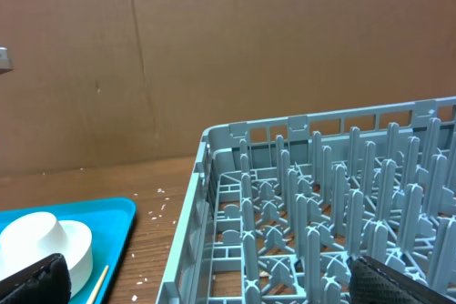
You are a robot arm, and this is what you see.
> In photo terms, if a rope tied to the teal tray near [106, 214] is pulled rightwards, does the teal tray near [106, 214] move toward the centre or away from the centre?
toward the centre
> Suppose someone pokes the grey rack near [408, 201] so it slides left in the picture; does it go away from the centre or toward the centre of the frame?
toward the centre
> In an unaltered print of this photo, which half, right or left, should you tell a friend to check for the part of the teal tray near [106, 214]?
left
